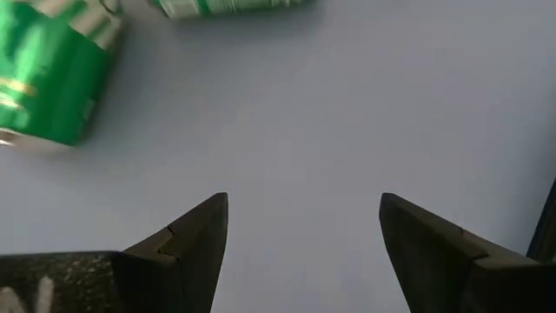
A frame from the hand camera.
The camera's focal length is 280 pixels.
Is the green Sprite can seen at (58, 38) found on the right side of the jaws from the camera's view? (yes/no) no
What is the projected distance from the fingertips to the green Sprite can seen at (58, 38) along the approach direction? approx. 97 mm
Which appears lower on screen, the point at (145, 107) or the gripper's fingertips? the gripper's fingertips
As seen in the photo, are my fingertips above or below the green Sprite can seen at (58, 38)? below
